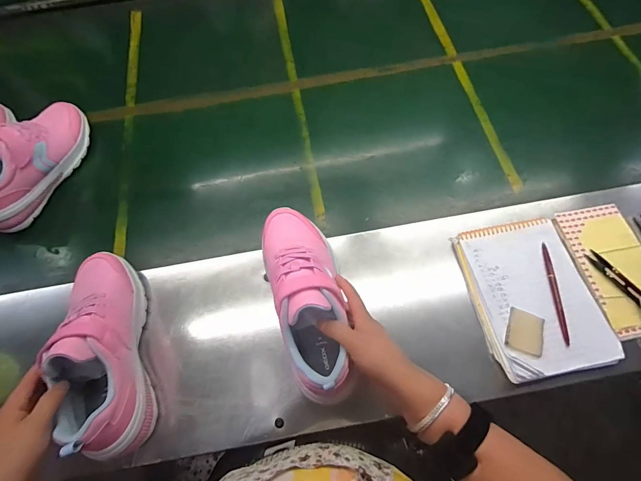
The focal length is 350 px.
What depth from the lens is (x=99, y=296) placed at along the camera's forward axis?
0.447 m

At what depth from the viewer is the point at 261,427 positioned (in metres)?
0.448

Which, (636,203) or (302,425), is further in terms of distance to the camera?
(636,203)

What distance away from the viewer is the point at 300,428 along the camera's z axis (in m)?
0.446

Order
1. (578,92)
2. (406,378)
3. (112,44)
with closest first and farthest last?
1. (406,378)
2. (578,92)
3. (112,44)

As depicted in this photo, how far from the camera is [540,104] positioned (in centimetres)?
88.9

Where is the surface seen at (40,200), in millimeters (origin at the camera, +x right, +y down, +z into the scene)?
(-506, -72, 628)

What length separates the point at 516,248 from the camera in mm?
518

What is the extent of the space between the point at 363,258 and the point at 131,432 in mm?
693

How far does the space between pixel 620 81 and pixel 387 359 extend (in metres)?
0.840

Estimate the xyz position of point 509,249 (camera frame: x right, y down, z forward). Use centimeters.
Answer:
(28.2, 1.4, 51.6)

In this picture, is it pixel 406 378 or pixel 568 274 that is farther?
pixel 568 274

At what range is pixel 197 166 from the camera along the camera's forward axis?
73.9 centimetres

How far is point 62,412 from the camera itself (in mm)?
379

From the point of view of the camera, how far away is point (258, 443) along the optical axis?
17.34 inches

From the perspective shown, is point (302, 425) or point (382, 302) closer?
point (302, 425)

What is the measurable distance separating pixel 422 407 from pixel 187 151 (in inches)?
24.32

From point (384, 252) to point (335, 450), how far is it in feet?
2.427

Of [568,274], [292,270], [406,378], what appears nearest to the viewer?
[406,378]

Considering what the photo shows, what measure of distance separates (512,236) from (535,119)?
0.565 m

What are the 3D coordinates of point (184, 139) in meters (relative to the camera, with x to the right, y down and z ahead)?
(-0.270, -0.199, 0.685)

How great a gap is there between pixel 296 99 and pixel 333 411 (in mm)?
584

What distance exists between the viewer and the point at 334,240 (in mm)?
944
